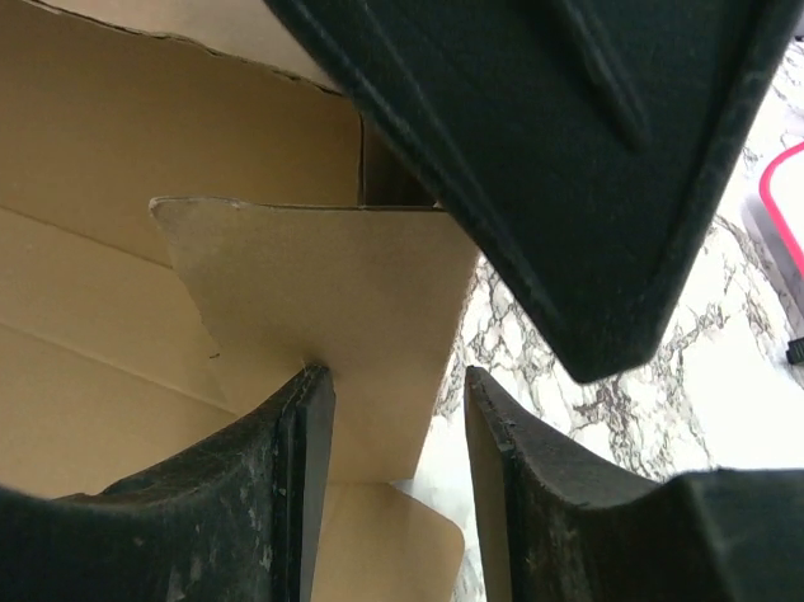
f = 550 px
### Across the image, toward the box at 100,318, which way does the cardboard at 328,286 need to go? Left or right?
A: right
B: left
B

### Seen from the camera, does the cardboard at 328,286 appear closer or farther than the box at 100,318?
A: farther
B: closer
B

